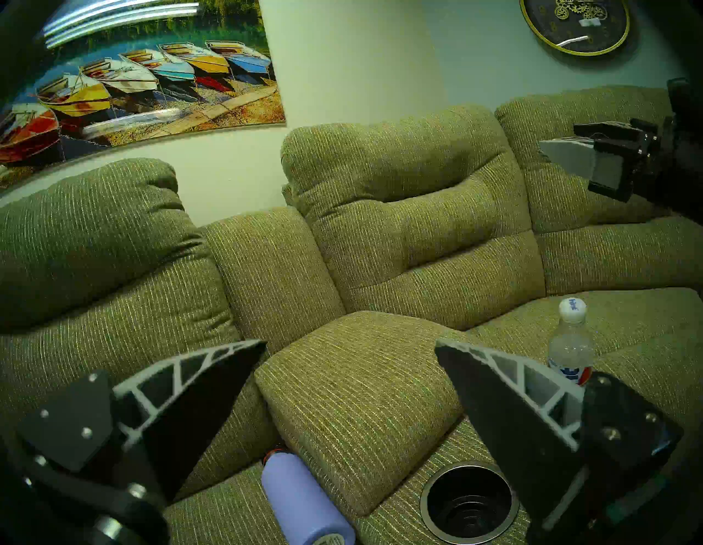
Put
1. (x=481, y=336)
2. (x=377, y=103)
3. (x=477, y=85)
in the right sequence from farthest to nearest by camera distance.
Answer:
(x=477, y=85) → (x=377, y=103) → (x=481, y=336)

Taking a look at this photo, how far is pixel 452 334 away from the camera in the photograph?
43.9 centimetres

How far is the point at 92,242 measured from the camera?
1.262 ft

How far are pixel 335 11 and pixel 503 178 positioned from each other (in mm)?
1129

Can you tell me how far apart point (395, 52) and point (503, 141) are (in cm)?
92.6

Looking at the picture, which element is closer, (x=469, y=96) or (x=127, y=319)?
(x=127, y=319)

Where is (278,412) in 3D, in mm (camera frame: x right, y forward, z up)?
(-113, 408, -226)

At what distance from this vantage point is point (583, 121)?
0.673 metres

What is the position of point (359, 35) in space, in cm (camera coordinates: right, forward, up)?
(4.9, 115.0, 114.8)

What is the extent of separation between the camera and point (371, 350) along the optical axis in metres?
0.439

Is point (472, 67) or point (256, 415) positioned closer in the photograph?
point (256, 415)

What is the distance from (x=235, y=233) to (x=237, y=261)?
0.080m

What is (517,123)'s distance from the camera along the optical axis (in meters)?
0.791

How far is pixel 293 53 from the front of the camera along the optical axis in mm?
981

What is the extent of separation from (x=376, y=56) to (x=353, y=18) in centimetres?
22.3

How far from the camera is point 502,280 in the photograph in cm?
73.0

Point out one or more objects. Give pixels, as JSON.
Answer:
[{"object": "round clock", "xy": [574, 27]}, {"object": "clear plastic bottle", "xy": [571, 342]}]

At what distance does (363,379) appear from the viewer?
14.65 inches
